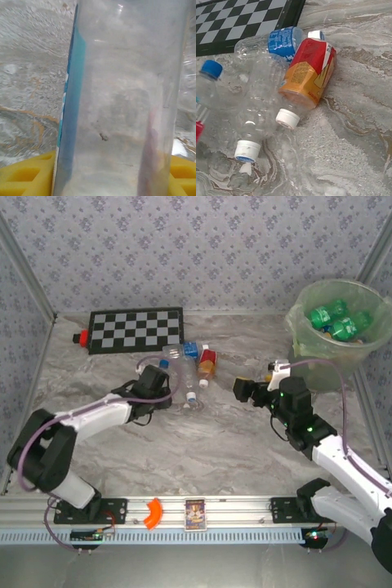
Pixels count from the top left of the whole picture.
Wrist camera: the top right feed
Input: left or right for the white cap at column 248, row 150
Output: left
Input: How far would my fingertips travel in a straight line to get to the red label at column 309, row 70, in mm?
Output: 232 mm
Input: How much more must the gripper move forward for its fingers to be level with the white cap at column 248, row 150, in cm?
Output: 15.3 cm
